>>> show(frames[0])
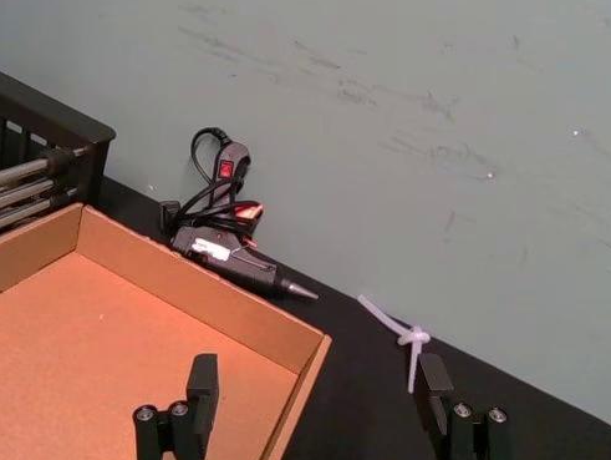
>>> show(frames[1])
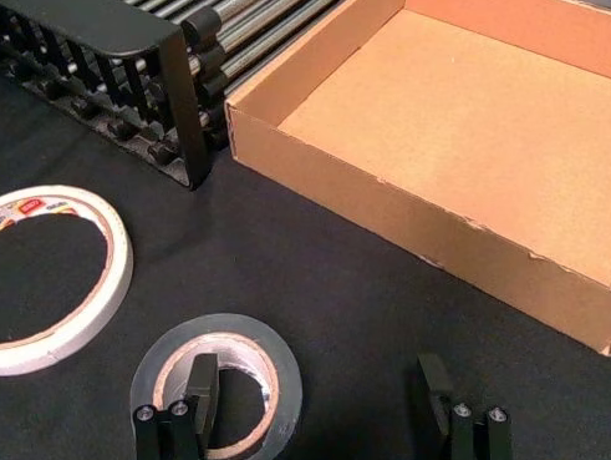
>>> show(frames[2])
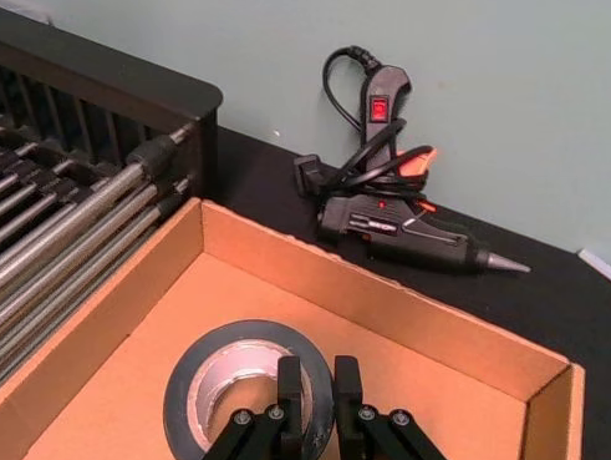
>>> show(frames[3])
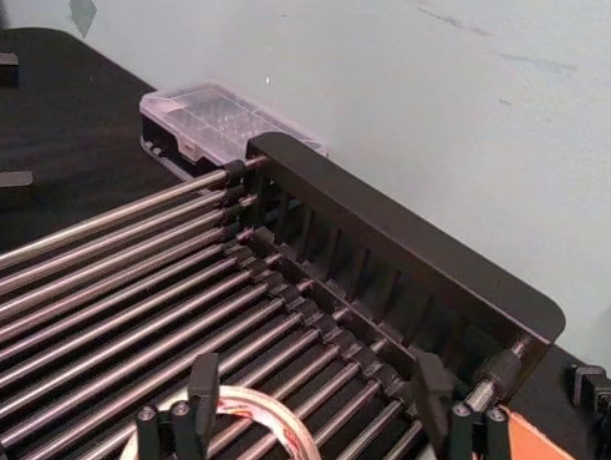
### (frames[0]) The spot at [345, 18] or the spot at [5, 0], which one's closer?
The spot at [345, 18]

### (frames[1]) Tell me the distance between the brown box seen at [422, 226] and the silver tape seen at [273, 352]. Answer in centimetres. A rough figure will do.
8cm

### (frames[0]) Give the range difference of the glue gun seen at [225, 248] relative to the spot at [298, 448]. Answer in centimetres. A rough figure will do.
10cm

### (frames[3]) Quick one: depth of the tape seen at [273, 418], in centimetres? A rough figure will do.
24cm

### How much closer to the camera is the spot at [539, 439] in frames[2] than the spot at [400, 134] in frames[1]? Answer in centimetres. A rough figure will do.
7cm

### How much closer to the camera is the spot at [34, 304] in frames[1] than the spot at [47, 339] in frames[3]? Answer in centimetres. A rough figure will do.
6cm

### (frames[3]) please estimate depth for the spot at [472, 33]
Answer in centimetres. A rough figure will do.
30cm

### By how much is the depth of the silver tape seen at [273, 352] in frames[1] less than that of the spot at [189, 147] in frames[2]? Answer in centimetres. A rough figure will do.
6cm

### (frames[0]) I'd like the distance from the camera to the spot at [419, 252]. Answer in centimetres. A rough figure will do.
40cm

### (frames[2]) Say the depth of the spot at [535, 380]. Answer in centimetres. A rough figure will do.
23cm

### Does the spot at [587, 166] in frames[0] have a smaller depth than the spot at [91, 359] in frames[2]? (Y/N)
N

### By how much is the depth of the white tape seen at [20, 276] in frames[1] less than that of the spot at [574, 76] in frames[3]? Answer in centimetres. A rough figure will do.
5cm

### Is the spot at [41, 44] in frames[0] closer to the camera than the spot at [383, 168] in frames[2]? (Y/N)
N

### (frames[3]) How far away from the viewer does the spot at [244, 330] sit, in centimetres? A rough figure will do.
30cm

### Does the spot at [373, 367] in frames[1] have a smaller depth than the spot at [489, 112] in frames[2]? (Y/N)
Y

